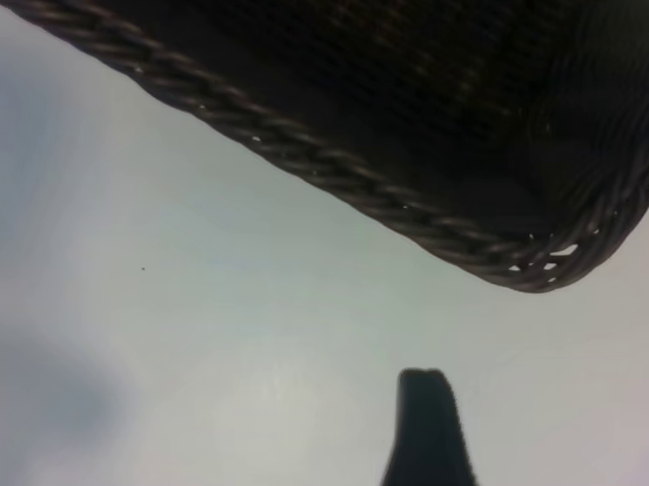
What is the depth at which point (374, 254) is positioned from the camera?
1.009 ft

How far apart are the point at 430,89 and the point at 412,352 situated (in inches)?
5.22

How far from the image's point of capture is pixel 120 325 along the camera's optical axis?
1.084 ft

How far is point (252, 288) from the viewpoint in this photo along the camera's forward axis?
31.8 cm

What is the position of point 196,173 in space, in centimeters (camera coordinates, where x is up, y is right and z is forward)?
(3.7, -6.7, 31.4)

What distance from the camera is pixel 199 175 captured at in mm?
314

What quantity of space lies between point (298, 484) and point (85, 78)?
0.24m

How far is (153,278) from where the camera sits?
325 millimetres

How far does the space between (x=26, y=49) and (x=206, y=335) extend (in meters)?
0.18

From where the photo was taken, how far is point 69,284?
33.1cm

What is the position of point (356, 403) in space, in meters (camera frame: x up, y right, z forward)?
(-0.084, 0.017, 0.321)

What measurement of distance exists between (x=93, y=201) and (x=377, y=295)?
161mm

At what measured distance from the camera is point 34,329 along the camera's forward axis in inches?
13.18

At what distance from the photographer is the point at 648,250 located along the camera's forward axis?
29.5 cm

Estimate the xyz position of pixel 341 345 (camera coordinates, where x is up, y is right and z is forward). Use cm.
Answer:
(-5.4, 0.9, 31.7)

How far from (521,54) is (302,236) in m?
0.14

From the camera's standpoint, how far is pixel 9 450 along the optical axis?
340mm

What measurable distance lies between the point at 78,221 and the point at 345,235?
146 mm
